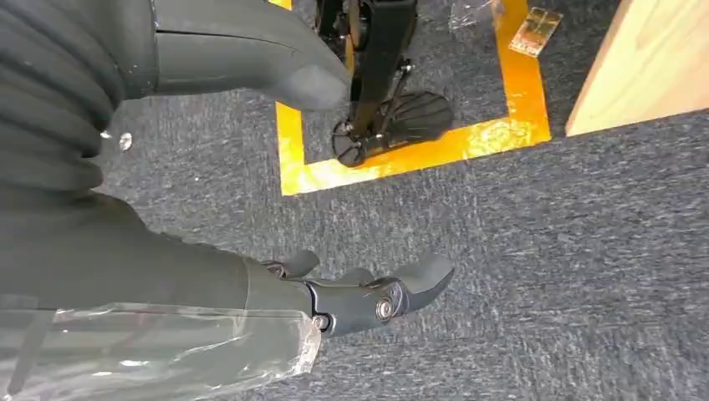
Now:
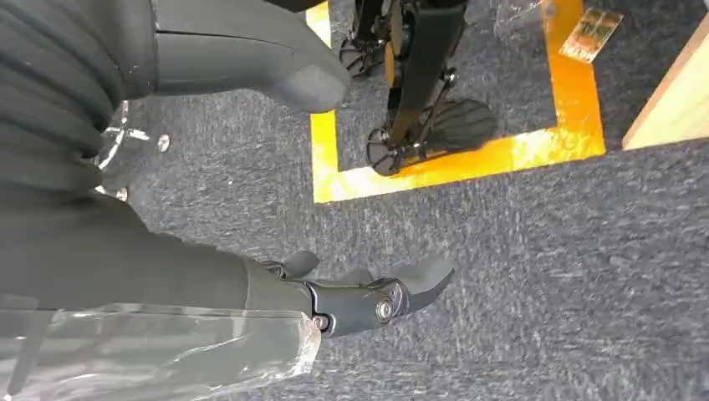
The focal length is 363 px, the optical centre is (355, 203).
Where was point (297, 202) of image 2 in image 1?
[265, 196]
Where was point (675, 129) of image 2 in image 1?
[607, 115]
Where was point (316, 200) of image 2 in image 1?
[284, 193]
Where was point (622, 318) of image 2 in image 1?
[569, 289]
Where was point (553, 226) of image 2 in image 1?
[507, 209]
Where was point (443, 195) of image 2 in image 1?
[406, 183]
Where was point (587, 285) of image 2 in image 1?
[538, 261]
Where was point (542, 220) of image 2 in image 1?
[497, 203]
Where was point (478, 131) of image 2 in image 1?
[436, 122]
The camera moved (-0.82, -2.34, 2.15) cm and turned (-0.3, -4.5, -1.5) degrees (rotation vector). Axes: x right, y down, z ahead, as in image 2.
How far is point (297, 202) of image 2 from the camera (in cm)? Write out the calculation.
Match in image 1: (265, 196)
Lens distortion: small
Corrected for the turn = (265, 196) rotated by (0.3, 4.5, 1.5) degrees = (295, 192)
Disparity in y = 192 - 202 = -10 px
Pixels from centre = 192 - 203 = -11 px
Depth = (focal length * move down - pixels from centre * move ahead) / disparity = (363 * (-2.34) - (-11) * 2.15) / (-10) = (-849.42 - (-23.65)) / (-10) = -825.77 / (-10) = 82.6 cm
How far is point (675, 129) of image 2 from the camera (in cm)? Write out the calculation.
Match in image 1: (607, 115)
Lens distortion: small
Corrected for the turn = (607, 115) rotated by (0.3, 4.5, 1.5) degrees = (655, 115)
Disparity in x = 655 - 675 = -20 px
Pixels from centre = 655 - 355 = 300 px
Depth = (focal length * move right - pixels from centre * move ahead) / disparity = (363 * (-0.82) - 300 * 2.15) / (-20) = (-297.66 - 645) / (-20) = -942.66 / (-20) = 47.1 cm
